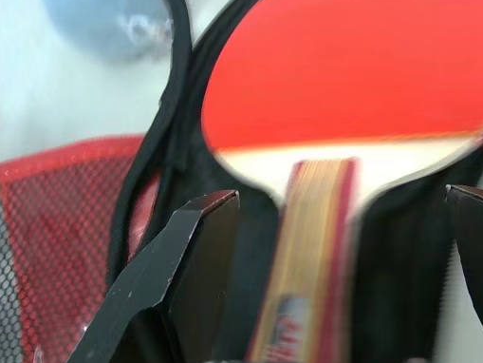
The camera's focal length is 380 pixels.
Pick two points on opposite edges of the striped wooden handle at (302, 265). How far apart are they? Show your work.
True size ≈ 2.6 cm
Endpoints: (274, 259), (349, 276)
Apparent size = sqrt((349 - 274)^2 + (276 - 259)^2) = 77 px
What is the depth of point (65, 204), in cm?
19.0
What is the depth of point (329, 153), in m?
0.150
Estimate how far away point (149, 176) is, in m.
0.184
